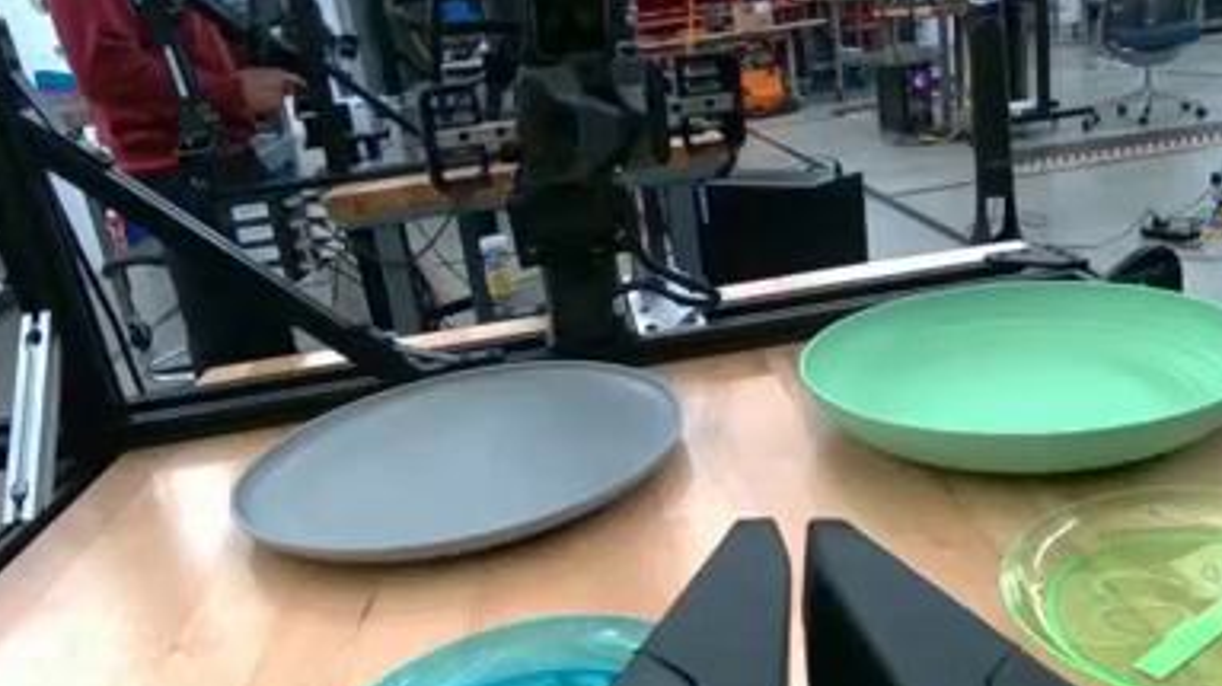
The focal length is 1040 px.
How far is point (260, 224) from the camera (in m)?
2.088
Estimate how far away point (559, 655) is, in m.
0.407
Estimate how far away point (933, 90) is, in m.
4.781
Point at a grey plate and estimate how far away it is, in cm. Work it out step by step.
Location: (480, 457)
Endpoints: (238, 519), (678, 409)
Span in pixels = √((678 - 238)² + (519 - 409)²) = 454 px
Actual span ≈ 25.0 cm
Depth = focal length · actual span / span in pixels = 1040 · 25.0 / 454 = 57.3 cm
